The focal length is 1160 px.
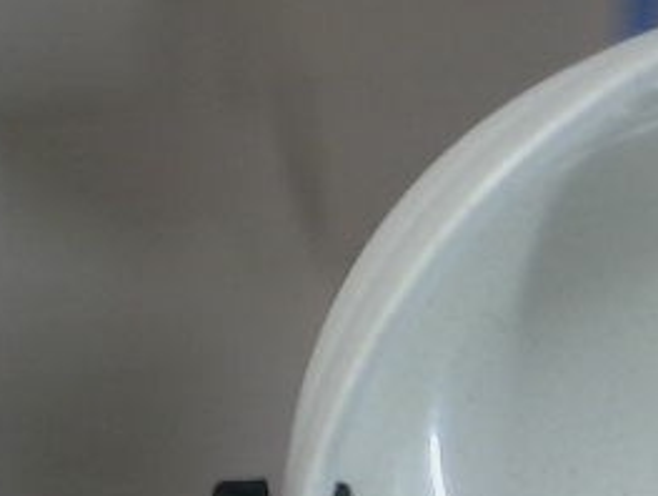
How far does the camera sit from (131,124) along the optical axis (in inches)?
9.51

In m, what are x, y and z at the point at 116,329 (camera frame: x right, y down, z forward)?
(-0.046, 0.018, 0.252)

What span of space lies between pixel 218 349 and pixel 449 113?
0.07m

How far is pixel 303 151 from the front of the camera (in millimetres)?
253

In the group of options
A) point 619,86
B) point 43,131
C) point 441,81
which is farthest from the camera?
point 441,81

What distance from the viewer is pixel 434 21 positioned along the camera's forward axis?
0.831 feet

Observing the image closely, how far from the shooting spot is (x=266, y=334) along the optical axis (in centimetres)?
26.1

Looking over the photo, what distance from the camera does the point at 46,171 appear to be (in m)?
0.24

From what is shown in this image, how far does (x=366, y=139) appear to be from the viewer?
0.26 meters

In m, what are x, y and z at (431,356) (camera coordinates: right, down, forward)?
(0.017, 0.018, 0.206)

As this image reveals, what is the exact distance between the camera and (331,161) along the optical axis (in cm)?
25.5

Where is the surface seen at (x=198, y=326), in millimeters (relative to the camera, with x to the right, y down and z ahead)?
(-29, 17, 256)

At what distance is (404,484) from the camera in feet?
0.69

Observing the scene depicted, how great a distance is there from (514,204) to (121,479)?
0.376ft

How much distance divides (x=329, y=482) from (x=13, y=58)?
0.12 meters

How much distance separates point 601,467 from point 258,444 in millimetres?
80

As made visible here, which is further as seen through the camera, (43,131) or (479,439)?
(43,131)

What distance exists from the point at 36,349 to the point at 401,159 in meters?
0.09

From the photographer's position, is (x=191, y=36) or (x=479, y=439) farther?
(x=191, y=36)

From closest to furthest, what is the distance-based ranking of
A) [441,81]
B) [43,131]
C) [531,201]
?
[531,201] < [43,131] < [441,81]

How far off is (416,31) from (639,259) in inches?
2.82

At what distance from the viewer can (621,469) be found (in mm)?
220

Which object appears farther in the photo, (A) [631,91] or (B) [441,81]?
(B) [441,81]
